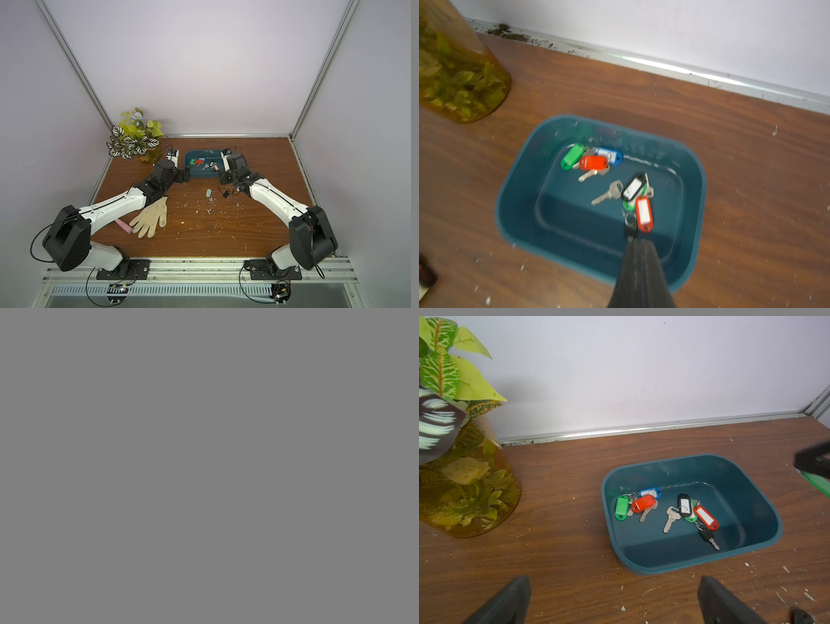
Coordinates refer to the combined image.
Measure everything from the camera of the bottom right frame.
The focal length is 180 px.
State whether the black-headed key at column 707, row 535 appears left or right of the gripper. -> right
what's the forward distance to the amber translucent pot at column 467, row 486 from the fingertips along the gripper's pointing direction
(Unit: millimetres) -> 150 millimetres
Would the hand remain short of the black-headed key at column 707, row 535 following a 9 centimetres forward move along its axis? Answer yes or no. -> yes
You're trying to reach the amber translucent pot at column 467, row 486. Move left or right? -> left
